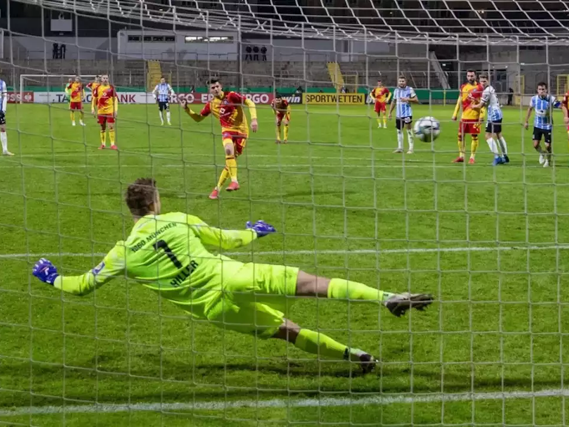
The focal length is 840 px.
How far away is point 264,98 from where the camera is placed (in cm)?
2192

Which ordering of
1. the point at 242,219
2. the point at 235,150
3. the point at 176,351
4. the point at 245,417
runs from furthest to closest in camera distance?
the point at 235,150 → the point at 242,219 → the point at 176,351 → the point at 245,417

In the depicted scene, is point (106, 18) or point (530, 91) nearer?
point (106, 18)

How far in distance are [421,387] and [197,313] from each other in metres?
1.46

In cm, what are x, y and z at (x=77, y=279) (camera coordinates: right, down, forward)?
(-126, 40, 508)

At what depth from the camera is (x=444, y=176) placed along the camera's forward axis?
1505cm

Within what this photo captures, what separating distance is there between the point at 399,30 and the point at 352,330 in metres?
3.25

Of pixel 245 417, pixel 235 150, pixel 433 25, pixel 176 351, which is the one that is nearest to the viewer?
pixel 245 417

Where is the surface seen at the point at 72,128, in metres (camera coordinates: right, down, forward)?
(-6.58, -2.62, 25.89)

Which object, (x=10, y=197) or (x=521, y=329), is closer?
(x=521, y=329)

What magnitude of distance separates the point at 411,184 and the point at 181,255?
8.81 meters

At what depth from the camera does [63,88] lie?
9782mm

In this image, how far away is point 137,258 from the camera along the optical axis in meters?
5.04

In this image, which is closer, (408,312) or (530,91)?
(408,312)

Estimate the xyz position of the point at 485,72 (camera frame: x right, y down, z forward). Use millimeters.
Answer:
(1858, -1301, 7836)

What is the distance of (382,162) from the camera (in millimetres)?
16986

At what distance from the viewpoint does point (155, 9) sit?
739 centimetres

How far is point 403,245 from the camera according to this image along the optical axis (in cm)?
893

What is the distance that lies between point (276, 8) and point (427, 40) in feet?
4.67

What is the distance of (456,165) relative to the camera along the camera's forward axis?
16.6 meters

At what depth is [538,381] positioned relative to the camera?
5333 mm

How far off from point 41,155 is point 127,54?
40.4ft

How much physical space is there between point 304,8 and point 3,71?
5.06 meters
